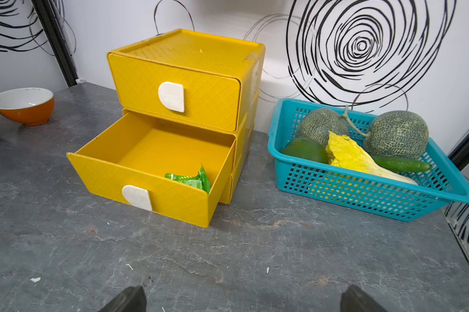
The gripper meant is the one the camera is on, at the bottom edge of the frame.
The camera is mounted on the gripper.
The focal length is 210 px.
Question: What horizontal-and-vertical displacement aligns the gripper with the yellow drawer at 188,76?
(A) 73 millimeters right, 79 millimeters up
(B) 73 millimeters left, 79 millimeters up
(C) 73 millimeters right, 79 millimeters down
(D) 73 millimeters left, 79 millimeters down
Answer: B

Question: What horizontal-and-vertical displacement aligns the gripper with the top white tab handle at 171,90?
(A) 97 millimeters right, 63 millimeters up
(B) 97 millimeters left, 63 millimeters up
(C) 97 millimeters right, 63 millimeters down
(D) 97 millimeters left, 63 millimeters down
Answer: B

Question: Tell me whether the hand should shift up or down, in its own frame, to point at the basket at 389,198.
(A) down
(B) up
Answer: A

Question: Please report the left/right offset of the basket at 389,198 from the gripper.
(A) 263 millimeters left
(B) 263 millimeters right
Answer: B

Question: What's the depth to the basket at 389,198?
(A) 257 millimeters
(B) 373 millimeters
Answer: B

